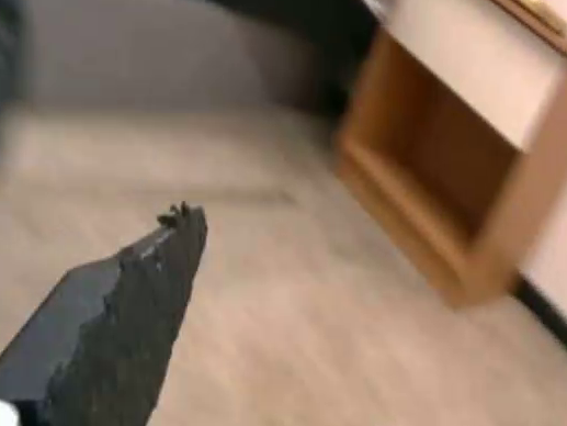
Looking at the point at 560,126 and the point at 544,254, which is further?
the point at 544,254

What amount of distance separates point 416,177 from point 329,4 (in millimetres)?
380

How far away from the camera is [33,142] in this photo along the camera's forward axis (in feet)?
2.611

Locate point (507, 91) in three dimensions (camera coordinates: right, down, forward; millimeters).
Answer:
(415, -170, 939)

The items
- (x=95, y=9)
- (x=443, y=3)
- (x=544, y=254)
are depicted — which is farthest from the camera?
(x=544, y=254)

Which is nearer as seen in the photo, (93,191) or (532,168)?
(93,191)

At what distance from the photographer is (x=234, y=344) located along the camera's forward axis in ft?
2.243

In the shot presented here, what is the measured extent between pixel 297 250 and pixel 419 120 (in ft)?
1.930

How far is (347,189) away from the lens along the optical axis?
1210 millimetres

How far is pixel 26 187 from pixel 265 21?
0.517 m

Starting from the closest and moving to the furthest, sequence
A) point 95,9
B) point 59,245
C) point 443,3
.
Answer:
point 59,245, point 95,9, point 443,3

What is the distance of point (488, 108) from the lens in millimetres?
963

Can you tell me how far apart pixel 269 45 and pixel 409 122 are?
389 mm

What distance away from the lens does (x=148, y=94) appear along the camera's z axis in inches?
38.87

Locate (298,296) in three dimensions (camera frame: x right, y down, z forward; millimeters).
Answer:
(27, 97, 822)

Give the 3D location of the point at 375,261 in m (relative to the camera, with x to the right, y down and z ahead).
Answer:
(0.181, 0.072, 1.020)

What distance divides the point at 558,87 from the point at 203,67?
2.148 feet

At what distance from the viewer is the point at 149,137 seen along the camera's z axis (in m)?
0.957

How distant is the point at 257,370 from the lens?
0.668 m

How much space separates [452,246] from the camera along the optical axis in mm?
1070

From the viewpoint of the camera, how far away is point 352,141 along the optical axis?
47.89 inches

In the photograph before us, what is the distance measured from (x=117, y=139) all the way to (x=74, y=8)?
0.160 metres

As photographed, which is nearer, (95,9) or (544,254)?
(95,9)
